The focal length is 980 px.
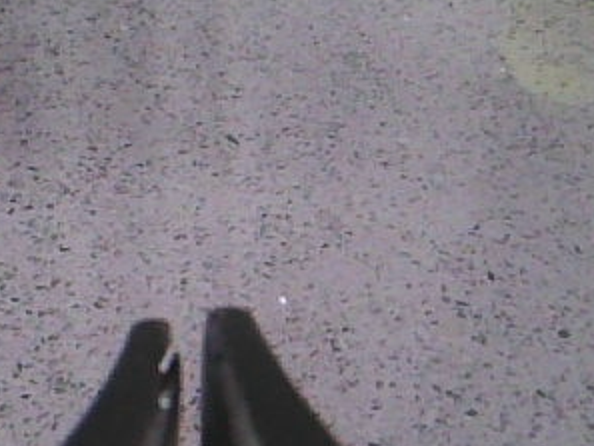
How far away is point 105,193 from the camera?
1.078 feet

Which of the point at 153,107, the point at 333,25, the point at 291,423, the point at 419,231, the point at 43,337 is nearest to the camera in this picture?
the point at 291,423

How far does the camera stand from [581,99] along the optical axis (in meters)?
0.390

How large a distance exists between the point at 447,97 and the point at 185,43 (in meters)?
0.107

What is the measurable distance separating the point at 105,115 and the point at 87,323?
0.321 ft

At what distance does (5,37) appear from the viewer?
387 mm

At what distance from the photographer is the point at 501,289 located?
315 mm

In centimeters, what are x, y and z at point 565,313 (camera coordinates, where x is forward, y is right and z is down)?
(31.2, 8.0, 2.6)

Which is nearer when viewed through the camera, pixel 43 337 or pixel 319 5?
pixel 43 337

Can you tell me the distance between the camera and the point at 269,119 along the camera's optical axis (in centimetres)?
36.4

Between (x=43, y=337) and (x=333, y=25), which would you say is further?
(x=333, y=25)

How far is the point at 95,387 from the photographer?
0.901 feet

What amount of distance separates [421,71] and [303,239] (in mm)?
108

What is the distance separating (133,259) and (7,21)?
0.147 metres

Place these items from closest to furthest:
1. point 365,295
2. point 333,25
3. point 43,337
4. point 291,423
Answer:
point 291,423 → point 43,337 → point 365,295 → point 333,25

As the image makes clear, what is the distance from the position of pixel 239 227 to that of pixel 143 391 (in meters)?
0.229

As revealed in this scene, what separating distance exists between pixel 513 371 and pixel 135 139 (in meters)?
0.150

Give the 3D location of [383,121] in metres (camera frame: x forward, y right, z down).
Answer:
(0.369, 0.032, -0.038)

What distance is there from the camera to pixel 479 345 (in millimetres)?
299

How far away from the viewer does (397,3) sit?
429 mm

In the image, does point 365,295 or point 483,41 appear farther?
point 483,41

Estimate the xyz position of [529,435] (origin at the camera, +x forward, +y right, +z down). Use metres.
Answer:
(0.279, 0.061, 0.056)

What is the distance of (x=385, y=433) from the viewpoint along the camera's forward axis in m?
0.275
